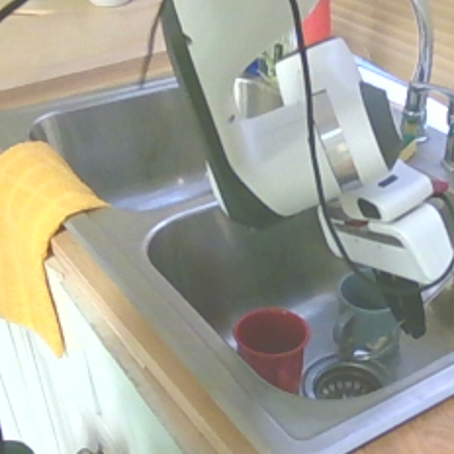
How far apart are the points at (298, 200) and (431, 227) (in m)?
0.148
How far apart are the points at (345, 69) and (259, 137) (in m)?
0.110
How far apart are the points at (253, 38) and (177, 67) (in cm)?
6.6
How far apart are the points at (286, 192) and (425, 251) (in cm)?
16.2
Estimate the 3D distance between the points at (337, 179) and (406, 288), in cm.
21.5
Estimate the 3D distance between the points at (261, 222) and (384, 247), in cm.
16.4
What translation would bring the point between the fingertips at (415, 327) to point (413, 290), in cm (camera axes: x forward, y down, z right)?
-3.7, -4.4, -0.8
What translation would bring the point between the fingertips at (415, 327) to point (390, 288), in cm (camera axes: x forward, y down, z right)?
-2.8, -4.6, -3.3
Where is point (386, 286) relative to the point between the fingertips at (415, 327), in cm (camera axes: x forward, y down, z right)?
-2.2, -4.8, -3.7
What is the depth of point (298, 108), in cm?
68.9
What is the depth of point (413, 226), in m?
0.758
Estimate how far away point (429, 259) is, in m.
0.767
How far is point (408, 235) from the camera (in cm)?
75.6
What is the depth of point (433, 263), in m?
0.769
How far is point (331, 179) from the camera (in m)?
0.692
